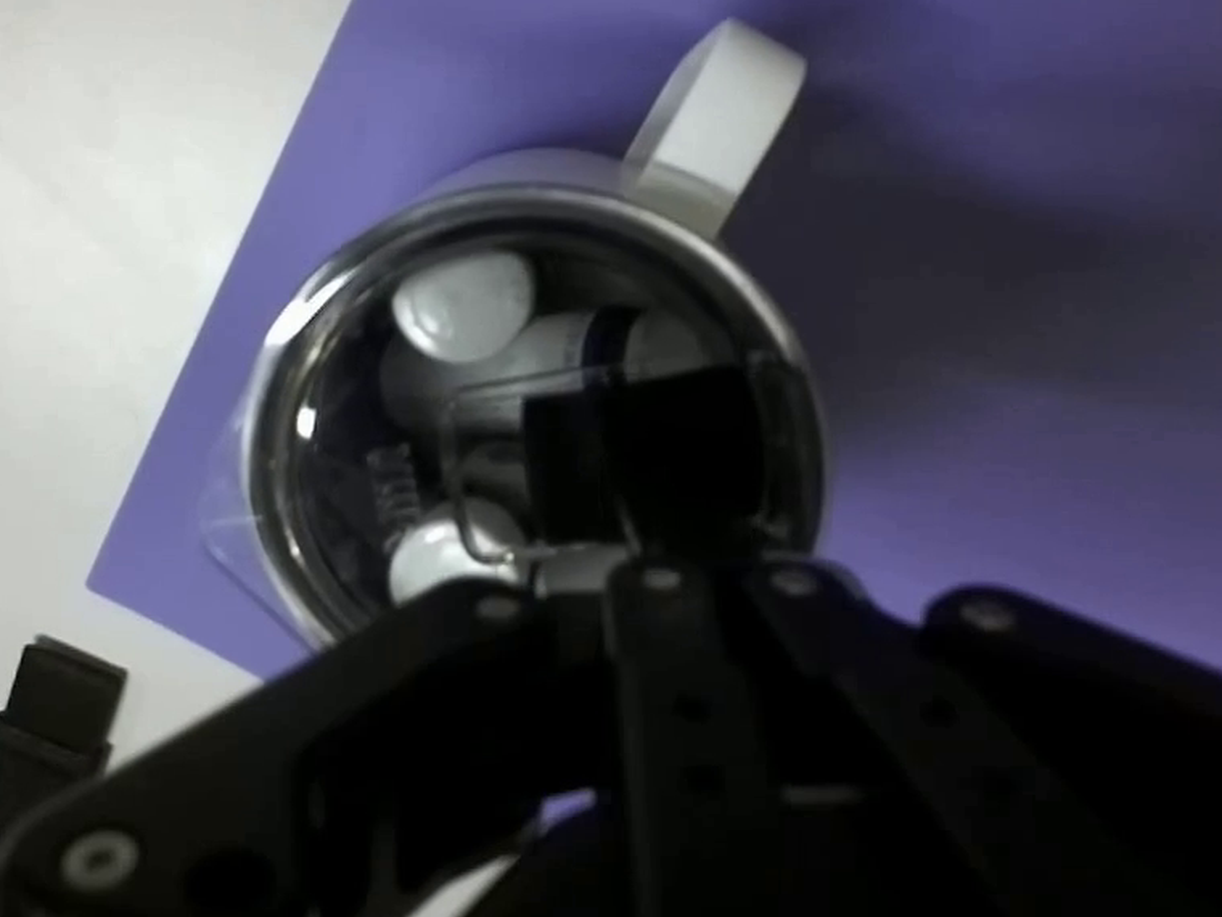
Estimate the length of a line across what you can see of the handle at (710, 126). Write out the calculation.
True size ≈ 3.1 cm
Edges: (660, 213), (764, 36)
Size in the image = √((764 − 660)² + (213 − 36)²) = 205 px
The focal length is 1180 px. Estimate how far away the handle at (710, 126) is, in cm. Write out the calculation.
Distance = focal length × true size ÷ size in the image = 1180 × 3.1 ÷ 205 = 17.8 cm
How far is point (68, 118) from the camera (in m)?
0.27
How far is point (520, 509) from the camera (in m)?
0.18
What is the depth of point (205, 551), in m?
0.29
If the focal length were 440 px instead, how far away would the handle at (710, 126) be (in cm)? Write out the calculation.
Distance = focal length × true size ÷ size in the image = 440 × 3.1 ÷ 205 = 6.7 cm
